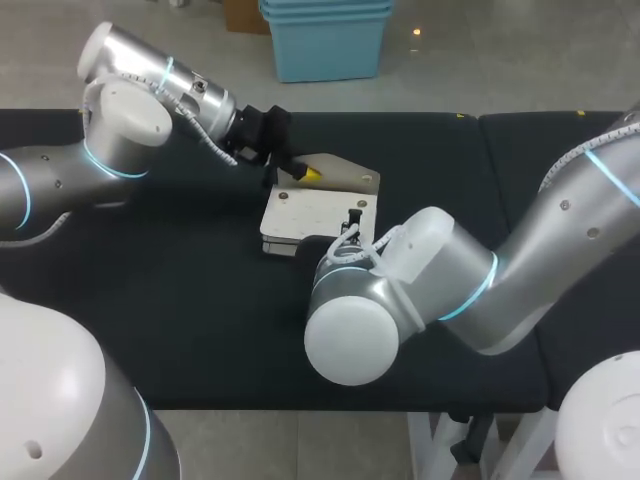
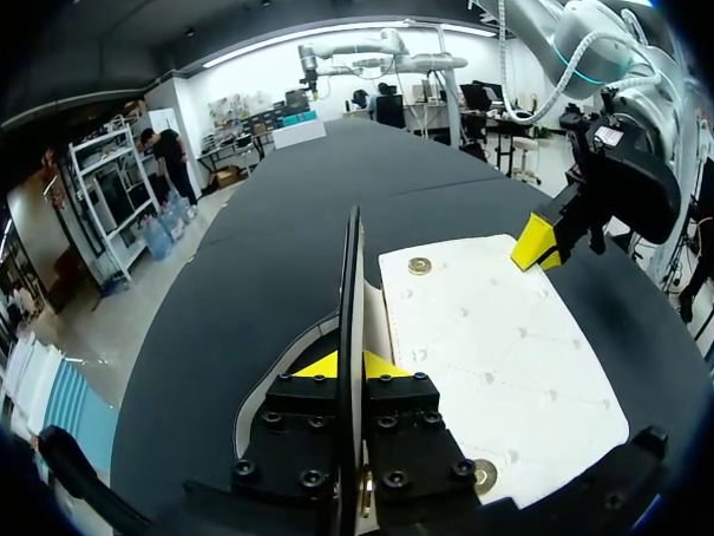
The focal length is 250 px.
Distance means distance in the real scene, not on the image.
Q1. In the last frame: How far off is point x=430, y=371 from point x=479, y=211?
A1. about 12.2 inches

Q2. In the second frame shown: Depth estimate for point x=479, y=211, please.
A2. about 13.8 inches

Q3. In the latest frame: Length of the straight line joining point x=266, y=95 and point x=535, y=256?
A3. about 221.1 inches

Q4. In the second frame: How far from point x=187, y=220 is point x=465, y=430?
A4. about 154.2 inches

